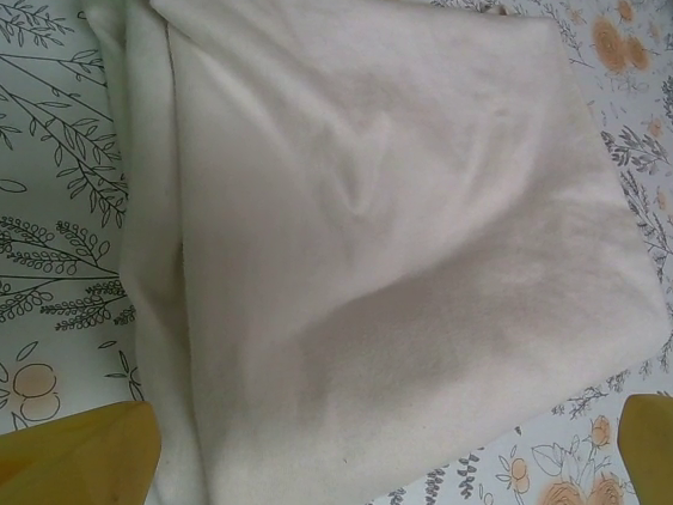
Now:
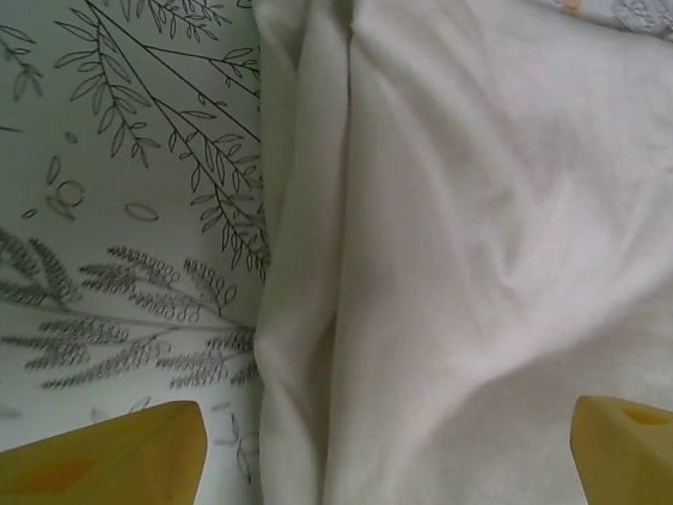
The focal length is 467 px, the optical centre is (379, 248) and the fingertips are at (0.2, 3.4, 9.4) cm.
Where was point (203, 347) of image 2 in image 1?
[83, 294]
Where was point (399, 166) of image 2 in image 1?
[224, 116]
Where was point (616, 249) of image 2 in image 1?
[460, 179]
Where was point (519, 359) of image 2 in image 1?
[385, 277]
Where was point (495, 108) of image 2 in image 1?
[304, 65]
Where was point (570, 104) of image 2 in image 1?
[383, 62]
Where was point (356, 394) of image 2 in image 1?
[210, 306]
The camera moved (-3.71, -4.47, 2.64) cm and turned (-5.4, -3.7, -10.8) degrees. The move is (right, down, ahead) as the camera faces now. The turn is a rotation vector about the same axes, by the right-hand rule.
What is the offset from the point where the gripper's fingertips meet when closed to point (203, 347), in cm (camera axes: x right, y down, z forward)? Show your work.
In image 1: (83, 294)
Lens distortion: small
With the camera's turn undone = (83, 294) rotated by (5.4, 3.7, 10.8) degrees = (124, 198)
Shift in y = 198 - 347 = -149 px
Pixels from centre = 198 - 248 = -50 px
Depth = (focal length * move down - pixels from centre * move ahead) / shift = (467 * (-4.47) - (-50) * 2.64) / (-149) = (-2087.49 - (-132)) / (-149) = -1955.49 / (-149) = 13.1 cm
Right of the camera = (x - centre x) * depth / focal length = (203 - 379) * 13.1 / 467 = -4.9 cm
Down from the camera = (y - centre y) * depth / focal length = (347 - 248) * 13.1 / 467 = 2.8 cm
From the fingertips = (right, down, depth) - fingertips = (-4.9, 2.8, 13.1) - (0.2, 3.4, 9.4) = (-5.1, -0.6, 3.7) cm
Would closing now pinch that exact spot? no
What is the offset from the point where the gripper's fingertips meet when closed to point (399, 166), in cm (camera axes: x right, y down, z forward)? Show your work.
In image 1: (224, 116)
Lens distortion: small
With the camera's turn undone = (224, 116) rotated by (5.4, 3.7, 10.8) degrees = (284, 45)
Shift in y = 45 - 166 = -121 px
Pixels from centre = 45 - 248 = -203 px
Depth = (focal length * move down - pixels from centre * move ahead) / shift = (467 * (-4.47) - (-203) * 2.64) / (-121) = (-2087.49 - (-535.92)) / (-121) = -1551.57 / (-121) = 12.8 cm
Right of the camera = (x - centre x) * depth / focal length = (399 - 379) * 12.8 / 467 = 0.5 cm
Down from the camera = (y - centre y) * depth / focal length = (166 - 248) * 12.8 / 467 = -2.2 cm
From the fingertips = (right, down, depth) - fingertips = (0.5, -2.2, 12.8) - (0.2, 3.4, 9.4) = (0.3, -5.6, 3.4) cm
Would closing now pinch that exact spot? no
